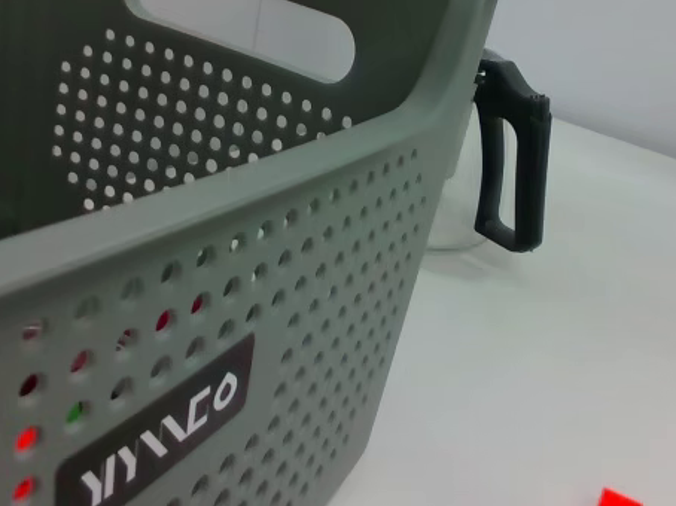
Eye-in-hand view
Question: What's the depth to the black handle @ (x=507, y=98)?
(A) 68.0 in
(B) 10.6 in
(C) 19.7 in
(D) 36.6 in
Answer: (C)

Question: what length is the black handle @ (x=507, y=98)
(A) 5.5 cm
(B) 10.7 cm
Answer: (B)

